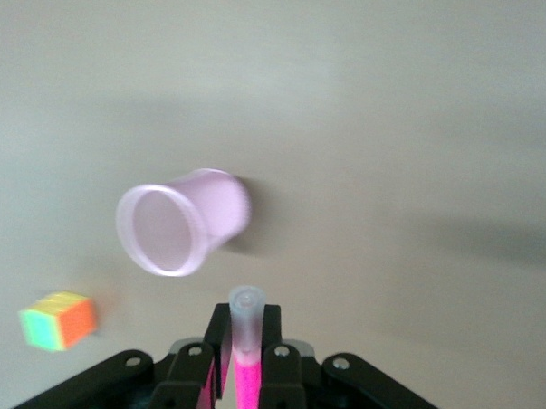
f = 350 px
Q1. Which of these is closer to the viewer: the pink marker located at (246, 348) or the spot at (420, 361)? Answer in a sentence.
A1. In the comparison between the pink marker located at (246, 348) and the spot at (420, 361), the closer to the camera is the pink marker located at (246, 348).

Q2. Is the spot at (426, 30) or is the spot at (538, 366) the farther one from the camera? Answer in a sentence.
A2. Ranking the spot at (426, 30) and the spot at (538, 366) by depth, the farther comes out as the spot at (538, 366).

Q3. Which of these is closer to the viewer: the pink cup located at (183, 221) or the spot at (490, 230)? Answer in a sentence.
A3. Between the pink cup located at (183, 221) and the spot at (490, 230), the lens is nearest to the spot at (490, 230).

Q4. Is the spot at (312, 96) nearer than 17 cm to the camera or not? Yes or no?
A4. no

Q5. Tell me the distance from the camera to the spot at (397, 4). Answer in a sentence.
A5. As far as I can tell, the spot at (397, 4) is 29.1 cm from the camera.

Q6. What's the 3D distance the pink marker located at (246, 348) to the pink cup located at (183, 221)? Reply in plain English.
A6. Straight-line distance, the pink marker located at (246, 348) to the pink cup located at (183, 221): 28.0 cm.

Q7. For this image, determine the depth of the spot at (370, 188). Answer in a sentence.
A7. The spot at (370, 188) sits 34.2 cm from the camera.

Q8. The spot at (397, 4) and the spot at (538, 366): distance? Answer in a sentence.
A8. The direct distance between the spot at (397, 4) and the spot at (538, 366) works out to 35.6 cm.

